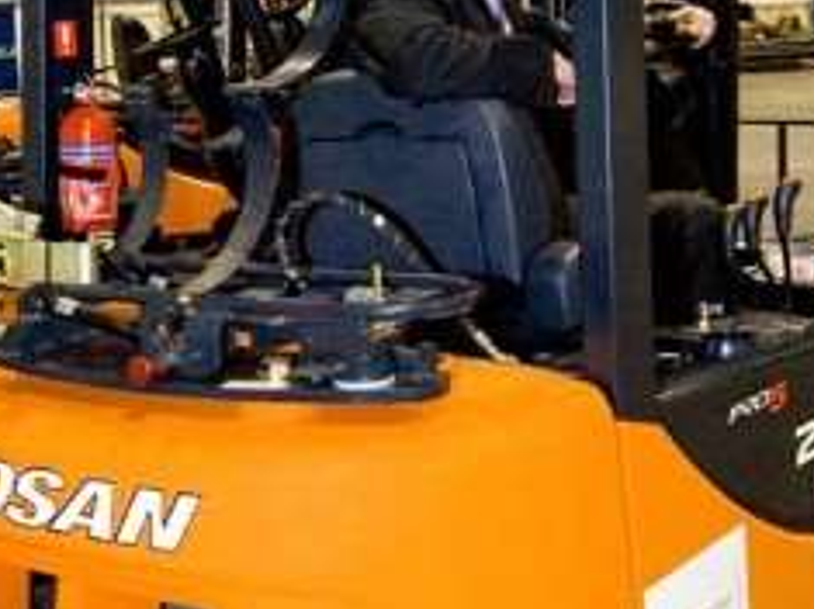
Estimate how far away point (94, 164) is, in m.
2.850
